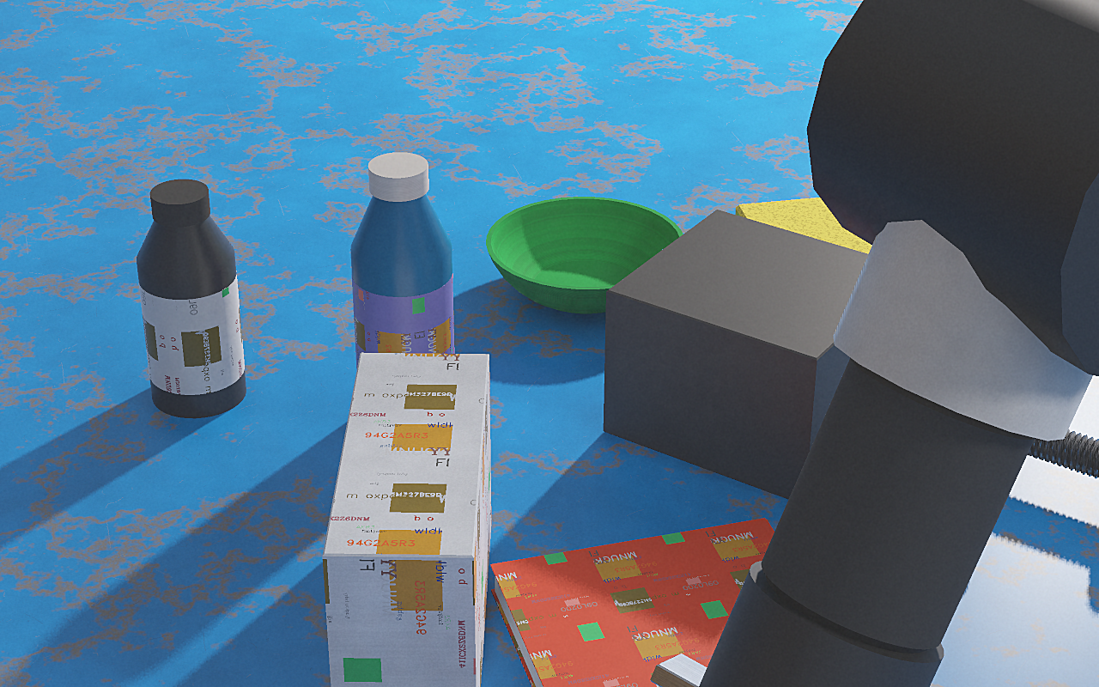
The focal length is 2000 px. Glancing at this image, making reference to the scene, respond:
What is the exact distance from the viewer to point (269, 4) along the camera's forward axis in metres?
1.60

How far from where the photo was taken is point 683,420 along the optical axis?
1028mm

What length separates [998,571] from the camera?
3.151ft

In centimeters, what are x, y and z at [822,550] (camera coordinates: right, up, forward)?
(7.5, -5.7, 55.2)

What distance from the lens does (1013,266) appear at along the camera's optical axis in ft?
1.67

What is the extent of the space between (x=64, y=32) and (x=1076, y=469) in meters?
0.90

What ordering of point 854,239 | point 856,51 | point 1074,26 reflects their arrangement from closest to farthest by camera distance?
point 1074,26, point 856,51, point 854,239

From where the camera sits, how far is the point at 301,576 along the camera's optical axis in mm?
955

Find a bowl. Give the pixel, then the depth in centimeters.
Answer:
(576, 248), 122.6 centimeters

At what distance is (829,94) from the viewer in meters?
0.55

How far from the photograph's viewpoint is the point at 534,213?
1222mm

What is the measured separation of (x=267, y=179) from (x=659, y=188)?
0.26 meters

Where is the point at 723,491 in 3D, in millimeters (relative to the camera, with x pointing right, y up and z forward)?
(89, -75, 1017)

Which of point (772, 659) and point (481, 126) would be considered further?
point (481, 126)

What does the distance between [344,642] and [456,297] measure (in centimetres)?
39.4

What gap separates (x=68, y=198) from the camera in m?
1.30

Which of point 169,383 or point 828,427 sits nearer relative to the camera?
point 828,427

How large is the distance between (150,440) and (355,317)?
0.13 m
